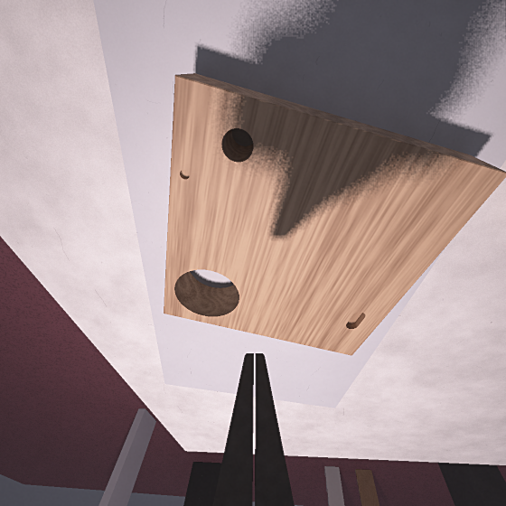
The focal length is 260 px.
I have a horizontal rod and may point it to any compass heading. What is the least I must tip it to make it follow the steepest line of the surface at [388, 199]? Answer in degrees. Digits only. 0
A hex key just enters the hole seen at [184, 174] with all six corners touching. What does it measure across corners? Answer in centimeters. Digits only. 0.6
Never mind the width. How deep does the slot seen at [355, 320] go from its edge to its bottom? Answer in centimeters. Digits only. 0.6
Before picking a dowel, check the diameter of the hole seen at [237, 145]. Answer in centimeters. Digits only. 1.8
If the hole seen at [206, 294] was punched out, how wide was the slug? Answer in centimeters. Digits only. 5.4
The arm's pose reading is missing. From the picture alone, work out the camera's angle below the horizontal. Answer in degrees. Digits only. 54
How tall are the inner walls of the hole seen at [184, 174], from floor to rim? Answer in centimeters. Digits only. 0.3
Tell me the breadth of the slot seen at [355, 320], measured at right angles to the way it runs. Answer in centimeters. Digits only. 1.0
